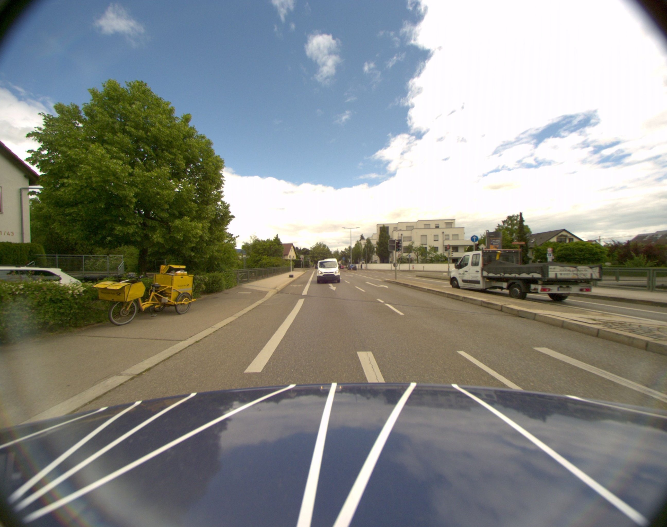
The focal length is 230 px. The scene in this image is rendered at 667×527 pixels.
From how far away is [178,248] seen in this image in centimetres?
853

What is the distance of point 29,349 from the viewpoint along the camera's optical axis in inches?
176

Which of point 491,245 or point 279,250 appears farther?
point 279,250

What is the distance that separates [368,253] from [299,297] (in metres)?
65.4

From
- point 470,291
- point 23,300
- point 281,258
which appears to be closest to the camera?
point 23,300

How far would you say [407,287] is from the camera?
14.5 m

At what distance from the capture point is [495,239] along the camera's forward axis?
24636mm

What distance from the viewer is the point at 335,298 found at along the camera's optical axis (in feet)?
38.1

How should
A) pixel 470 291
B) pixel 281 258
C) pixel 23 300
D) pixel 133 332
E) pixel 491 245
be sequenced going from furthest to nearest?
pixel 281 258, pixel 491 245, pixel 470 291, pixel 133 332, pixel 23 300

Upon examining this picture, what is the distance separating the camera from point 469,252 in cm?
5442

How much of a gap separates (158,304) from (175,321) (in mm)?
660

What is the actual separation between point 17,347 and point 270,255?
60528mm

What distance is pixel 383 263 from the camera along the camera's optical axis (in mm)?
60069

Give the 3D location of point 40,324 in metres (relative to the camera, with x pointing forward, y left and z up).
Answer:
(4.57, 5.74, -1.13)

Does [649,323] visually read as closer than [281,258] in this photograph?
Yes

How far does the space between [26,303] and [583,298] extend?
1421 centimetres

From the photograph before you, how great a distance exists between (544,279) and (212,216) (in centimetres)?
1264

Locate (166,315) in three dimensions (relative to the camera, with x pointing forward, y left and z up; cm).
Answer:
(750, 538, -159)

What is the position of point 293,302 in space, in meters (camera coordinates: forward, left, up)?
(10.91, 1.93, -1.67)

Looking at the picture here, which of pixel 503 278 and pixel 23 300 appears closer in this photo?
pixel 23 300

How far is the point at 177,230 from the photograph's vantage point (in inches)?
302

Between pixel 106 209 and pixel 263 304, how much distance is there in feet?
20.3

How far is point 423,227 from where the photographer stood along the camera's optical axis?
58026 millimetres
